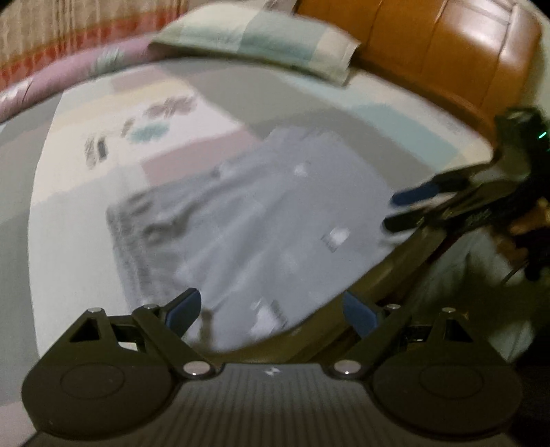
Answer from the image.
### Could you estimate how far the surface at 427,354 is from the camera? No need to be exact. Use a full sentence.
The estimated depth of the surface at 427,354 from the camera is 59mm.

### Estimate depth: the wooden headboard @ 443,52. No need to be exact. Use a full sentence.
Along the camera's viewing axis, the wooden headboard @ 443,52 is 562mm out.

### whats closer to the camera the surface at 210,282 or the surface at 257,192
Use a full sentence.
The surface at 210,282 and the surface at 257,192 differ in depth, and the closer of them is the surface at 210,282.

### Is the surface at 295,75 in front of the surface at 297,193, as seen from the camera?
Nope

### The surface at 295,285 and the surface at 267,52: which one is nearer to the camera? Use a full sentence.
The nearer to the camera, of the surface at 295,285 and the surface at 267,52, is the surface at 295,285.

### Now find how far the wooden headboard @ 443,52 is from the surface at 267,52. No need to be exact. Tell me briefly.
The surface at 267,52 and the wooden headboard @ 443,52 are 617mm apart.

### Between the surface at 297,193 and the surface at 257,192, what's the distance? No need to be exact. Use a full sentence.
From the surface at 297,193 to the surface at 257,192 it is 44mm.

